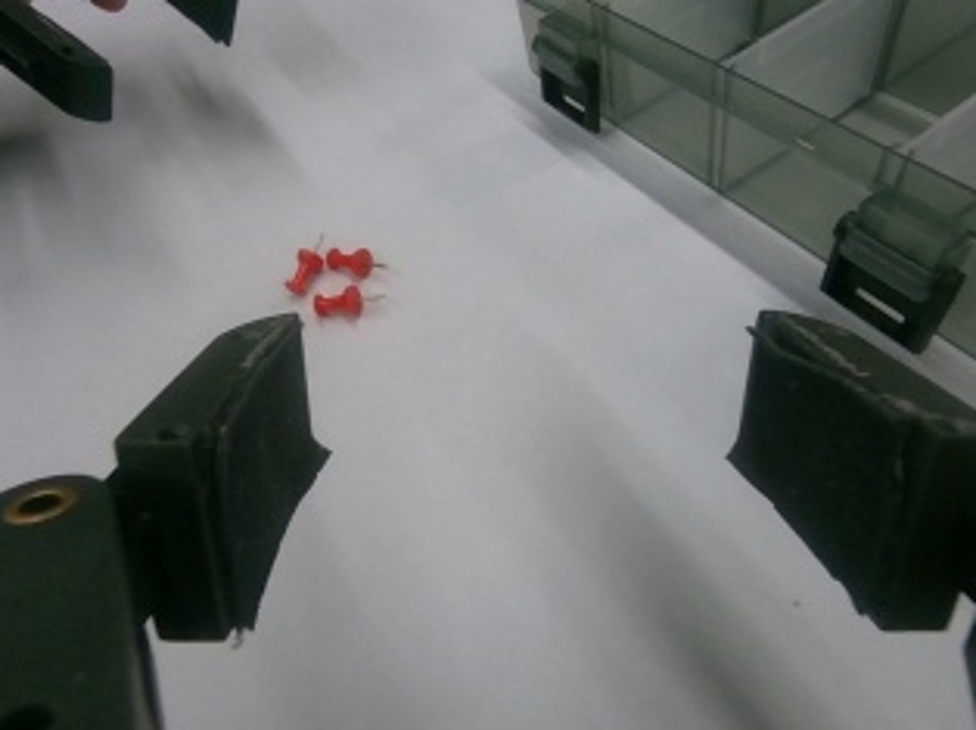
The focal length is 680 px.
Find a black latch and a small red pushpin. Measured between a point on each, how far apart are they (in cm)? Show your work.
Black latch: at (893, 278), depth: about 14.1 cm
Small red pushpin: at (355, 262), depth: about 20.8 cm
Offset in the image plane: about 12.5 cm
Depth offset = 20.8 - 14.1 = 6.7 cm
Distance = sqrt(offset in the image plane^2 + depth offset^2) = sqrt(12.5^2 + 6.7^2) = 14.2 cm
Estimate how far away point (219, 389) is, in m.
0.080
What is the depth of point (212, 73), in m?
0.314
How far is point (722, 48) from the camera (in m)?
0.226
